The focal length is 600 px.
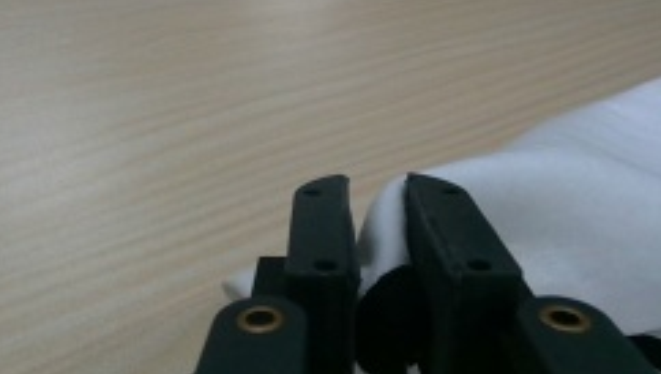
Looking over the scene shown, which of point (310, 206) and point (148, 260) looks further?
point (148, 260)

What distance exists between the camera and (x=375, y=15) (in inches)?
13.72

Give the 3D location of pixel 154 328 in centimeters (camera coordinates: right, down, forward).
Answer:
(-5.1, 4.1, 17.0)

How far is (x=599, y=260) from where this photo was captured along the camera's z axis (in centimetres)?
13.5

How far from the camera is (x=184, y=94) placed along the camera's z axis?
0.27 m

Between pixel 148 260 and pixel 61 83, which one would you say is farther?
pixel 61 83

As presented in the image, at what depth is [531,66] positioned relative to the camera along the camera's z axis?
0.31m

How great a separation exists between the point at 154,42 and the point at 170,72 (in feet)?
0.11

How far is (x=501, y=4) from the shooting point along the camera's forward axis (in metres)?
0.38

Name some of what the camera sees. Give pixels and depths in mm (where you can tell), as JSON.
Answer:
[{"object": "white garment", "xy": [624, 195]}, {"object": "bare table", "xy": [47, 88], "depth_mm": 261}]

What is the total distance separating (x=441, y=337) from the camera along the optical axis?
82 millimetres

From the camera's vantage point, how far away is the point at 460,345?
0.08m

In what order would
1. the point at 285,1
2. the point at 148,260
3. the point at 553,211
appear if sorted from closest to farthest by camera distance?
the point at 553,211, the point at 148,260, the point at 285,1

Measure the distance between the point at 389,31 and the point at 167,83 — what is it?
12.9 centimetres

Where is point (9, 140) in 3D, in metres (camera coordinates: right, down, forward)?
(-0.126, -0.018, 0.231)

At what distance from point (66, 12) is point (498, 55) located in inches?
9.26

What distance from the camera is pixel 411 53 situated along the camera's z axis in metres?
0.31

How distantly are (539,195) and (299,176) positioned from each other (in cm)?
11.5
